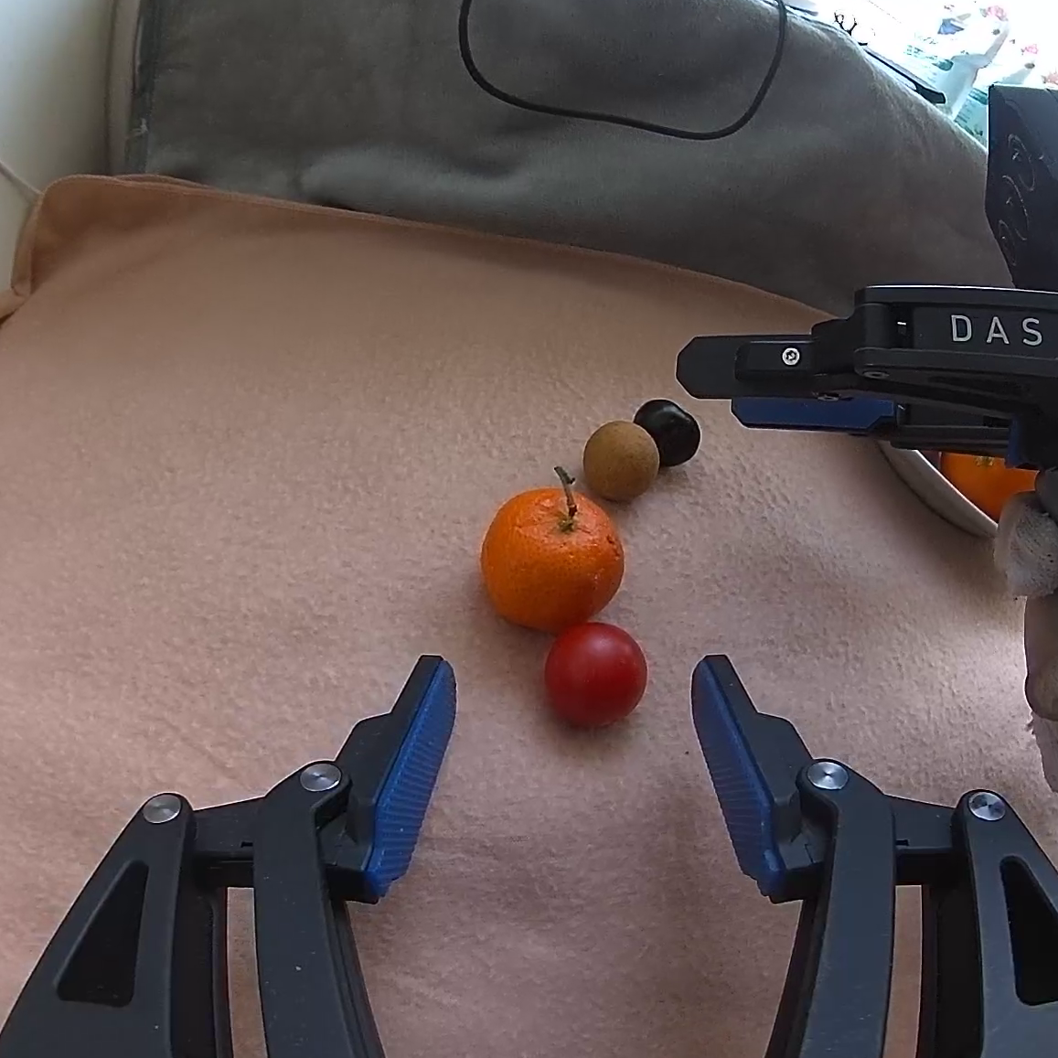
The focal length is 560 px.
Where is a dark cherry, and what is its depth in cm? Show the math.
Location: (668, 432)
Endpoints: (652, 400), (688, 460)
Size in pixels = sqrt((688 - 652)^2 + (460 - 400)^2) = 70 px
True size ≈ 2.5 cm
Distance from the camera = focal length * true size / size in pixels = 560 * 2.5 / 70 = 20.0 cm
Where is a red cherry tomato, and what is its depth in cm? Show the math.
Location: (595, 675)
Endpoints: (596, 622), (596, 729)
Size in pixels = 729 - 622 = 107 px
True size ≈ 2.5 cm
Distance from the camera = focal length * true size / size in pixels = 560 * 2.5 / 107 = 13.1 cm
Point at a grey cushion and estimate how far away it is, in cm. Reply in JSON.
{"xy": [490, 109], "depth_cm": 21.8}
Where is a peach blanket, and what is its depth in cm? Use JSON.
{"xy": [220, 464], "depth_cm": 14.5}
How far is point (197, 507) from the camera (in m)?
0.133
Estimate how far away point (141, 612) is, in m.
0.109
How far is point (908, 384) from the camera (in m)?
0.109
